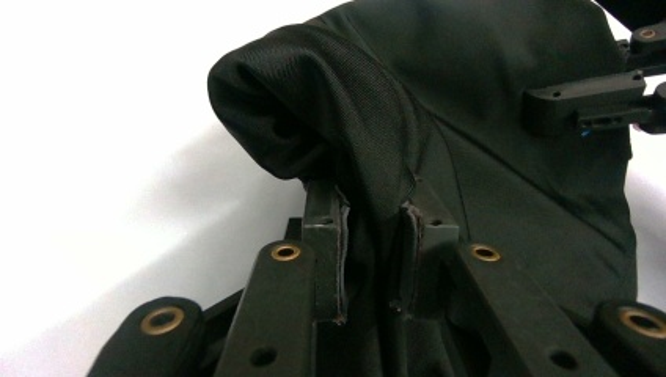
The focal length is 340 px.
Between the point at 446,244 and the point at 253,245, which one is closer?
the point at 446,244

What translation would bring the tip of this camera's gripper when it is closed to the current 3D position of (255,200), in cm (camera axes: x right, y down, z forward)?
(-4.9, -0.2, 6.1)

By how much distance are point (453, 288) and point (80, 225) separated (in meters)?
0.156

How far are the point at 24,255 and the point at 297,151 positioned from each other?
128mm

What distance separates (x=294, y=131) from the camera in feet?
0.316

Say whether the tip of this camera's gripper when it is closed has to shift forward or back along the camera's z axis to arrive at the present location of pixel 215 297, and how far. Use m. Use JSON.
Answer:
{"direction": "forward", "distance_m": 0.035}

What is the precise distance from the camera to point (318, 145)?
0.097 metres

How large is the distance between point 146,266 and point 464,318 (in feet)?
0.440

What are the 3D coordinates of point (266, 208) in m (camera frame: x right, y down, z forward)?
(-0.034, 0.010, 0.174)

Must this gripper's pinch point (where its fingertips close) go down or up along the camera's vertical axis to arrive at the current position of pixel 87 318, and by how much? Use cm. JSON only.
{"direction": "down", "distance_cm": 4.4}

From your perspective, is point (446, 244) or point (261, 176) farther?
point (261, 176)

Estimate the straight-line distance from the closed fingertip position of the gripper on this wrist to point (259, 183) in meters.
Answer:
0.082

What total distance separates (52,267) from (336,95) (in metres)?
0.139

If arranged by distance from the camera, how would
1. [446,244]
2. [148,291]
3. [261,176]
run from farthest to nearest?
[261,176]
[148,291]
[446,244]

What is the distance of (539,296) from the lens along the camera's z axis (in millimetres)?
58

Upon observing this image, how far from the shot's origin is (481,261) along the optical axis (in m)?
0.068

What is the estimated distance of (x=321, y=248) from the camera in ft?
0.257

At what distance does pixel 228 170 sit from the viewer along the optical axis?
0.179m

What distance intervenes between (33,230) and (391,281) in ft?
0.499

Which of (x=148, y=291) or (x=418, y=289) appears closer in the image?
(x=418, y=289)

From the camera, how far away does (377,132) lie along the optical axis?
90 millimetres

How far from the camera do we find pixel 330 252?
0.078 meters

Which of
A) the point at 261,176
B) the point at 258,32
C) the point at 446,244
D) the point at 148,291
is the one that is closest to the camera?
the point at 446,244

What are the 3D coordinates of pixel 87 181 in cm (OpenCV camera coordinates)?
(-11.5, -0.3, 15.8)

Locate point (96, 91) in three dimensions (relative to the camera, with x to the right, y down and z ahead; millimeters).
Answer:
(-125, -51, 179)

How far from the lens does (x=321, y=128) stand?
8.9cm

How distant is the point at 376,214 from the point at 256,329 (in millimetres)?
43
